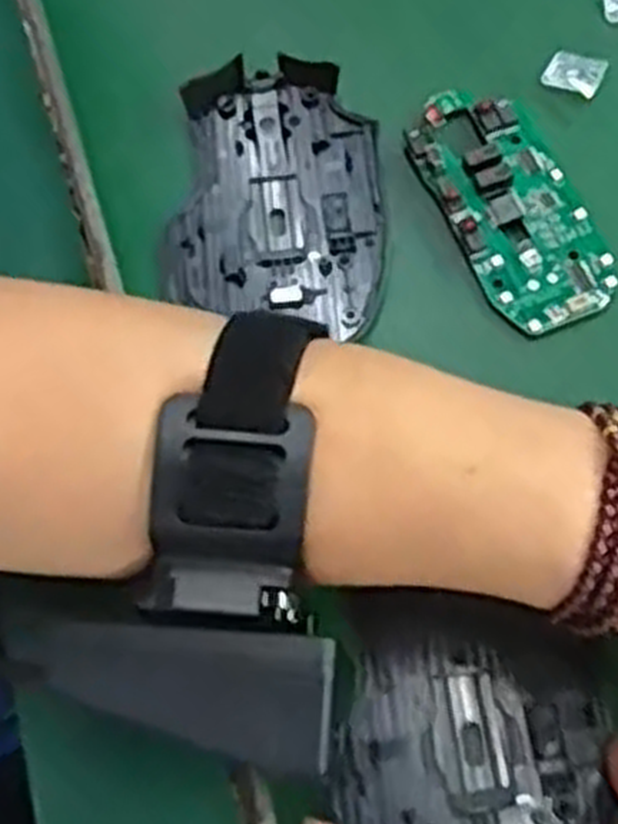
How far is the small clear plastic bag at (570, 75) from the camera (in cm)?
40.3
